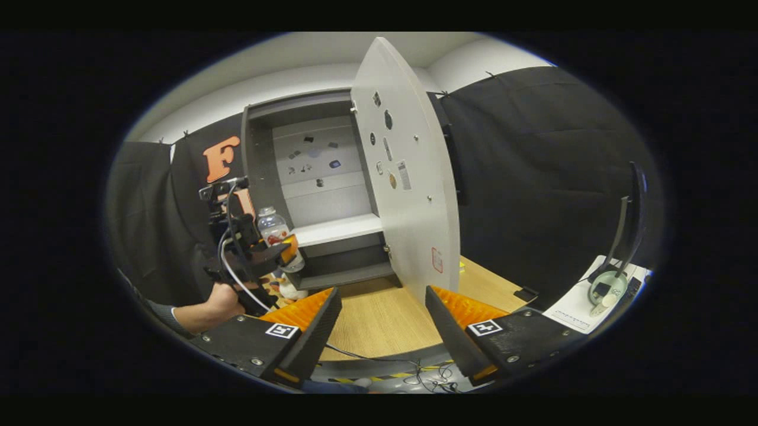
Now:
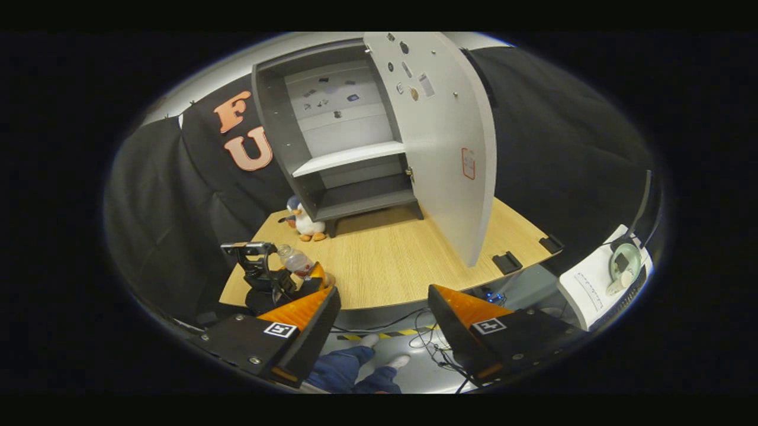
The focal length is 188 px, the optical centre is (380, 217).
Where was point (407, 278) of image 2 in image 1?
[391, 336]
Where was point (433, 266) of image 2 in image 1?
[415, 326]
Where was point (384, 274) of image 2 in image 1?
[368, 339]
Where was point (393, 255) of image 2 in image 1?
[375, 322]
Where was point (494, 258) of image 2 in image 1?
hidden
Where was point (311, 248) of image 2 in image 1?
hidden
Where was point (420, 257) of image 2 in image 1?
[402, 322]
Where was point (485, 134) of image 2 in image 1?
[454, 231]
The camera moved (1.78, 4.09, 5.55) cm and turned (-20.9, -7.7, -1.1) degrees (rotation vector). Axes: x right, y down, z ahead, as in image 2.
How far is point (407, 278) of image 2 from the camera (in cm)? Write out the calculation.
In image 1: (391, 336)
Lens distortion: too large to triangulate
Depth by eye ≈ 49.5 cm
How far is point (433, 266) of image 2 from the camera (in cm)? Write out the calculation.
In image 1: (415, 326)
Lens distortion: too large to triangulate
Depth by eye ≈ 50.4 cm
